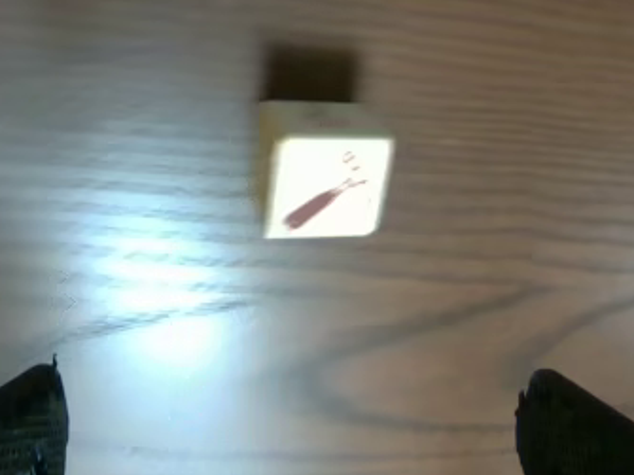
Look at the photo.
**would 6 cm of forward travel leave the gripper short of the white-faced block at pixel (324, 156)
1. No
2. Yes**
2.

